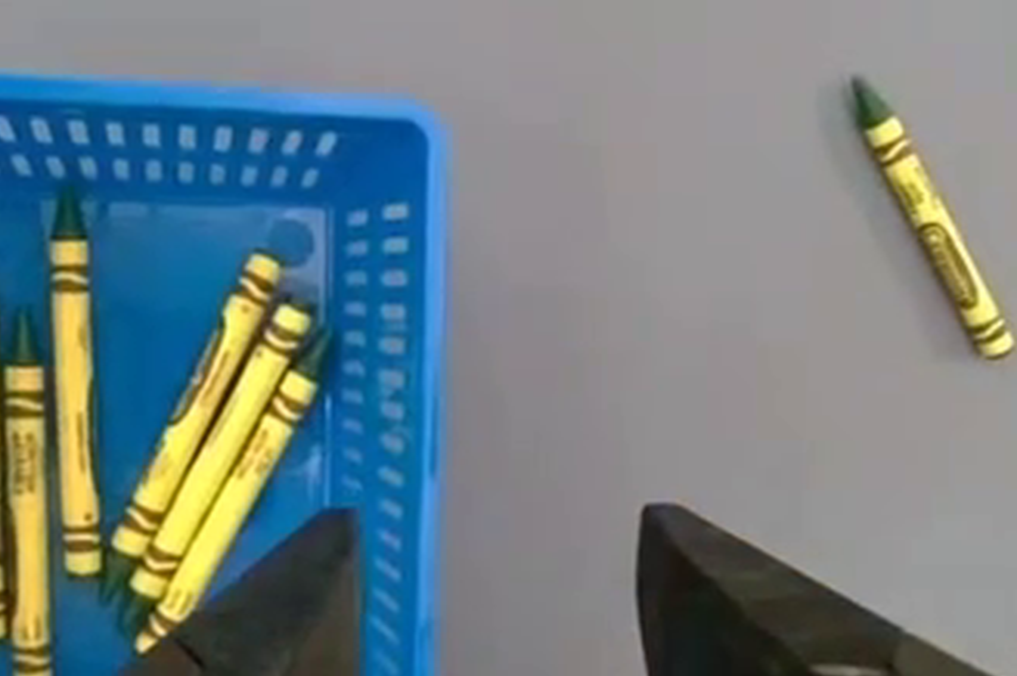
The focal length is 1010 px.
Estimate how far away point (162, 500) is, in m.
0.24
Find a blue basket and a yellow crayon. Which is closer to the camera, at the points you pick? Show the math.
Blue basket: pixel (218, 172), depth ≈ 22.3 cm
Yellow crayon: pixel (910, 181), depth ≈ 27.7 cm
Comparison: 22.3 < 27.7
Closer to the camera: blue basket
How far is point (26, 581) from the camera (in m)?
0.23
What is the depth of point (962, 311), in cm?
28.9
